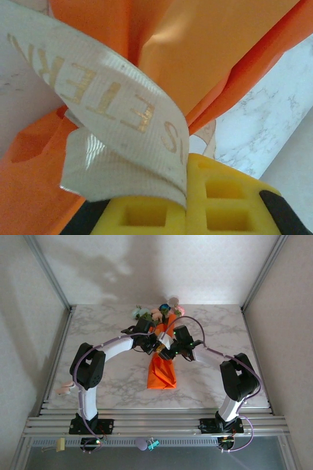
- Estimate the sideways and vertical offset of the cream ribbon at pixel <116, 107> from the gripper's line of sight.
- The move is 1.9 cm to the left and 3.9 cm up.
